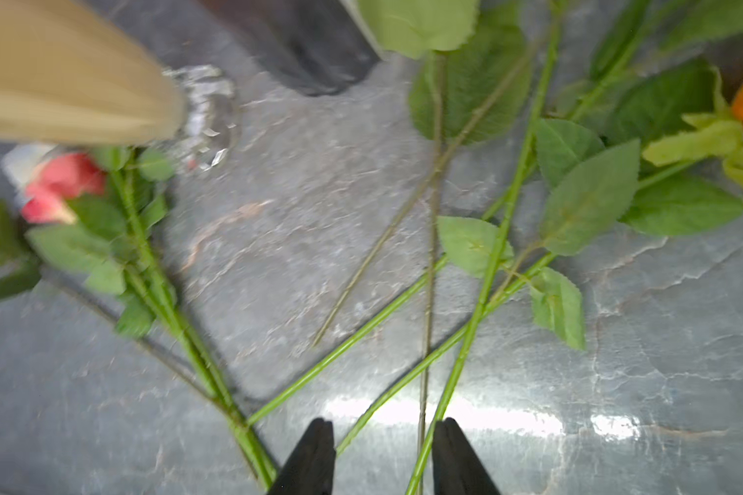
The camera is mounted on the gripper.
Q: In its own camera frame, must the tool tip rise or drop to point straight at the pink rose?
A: up
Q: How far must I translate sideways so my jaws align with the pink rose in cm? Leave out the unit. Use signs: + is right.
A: -27.9
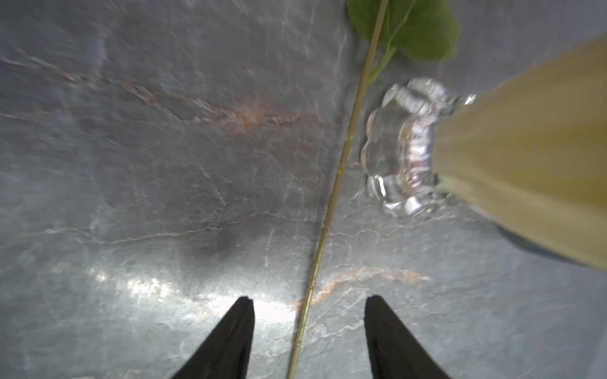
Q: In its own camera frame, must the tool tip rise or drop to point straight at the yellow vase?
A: up
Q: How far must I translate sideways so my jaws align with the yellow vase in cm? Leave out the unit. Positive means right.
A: 7.4
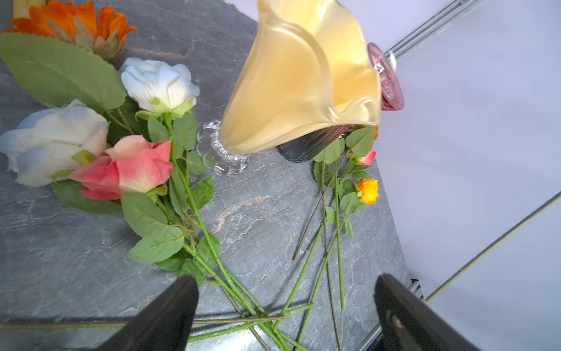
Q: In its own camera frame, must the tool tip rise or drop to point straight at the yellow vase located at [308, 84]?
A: up
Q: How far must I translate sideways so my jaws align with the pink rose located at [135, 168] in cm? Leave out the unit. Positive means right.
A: -14.2
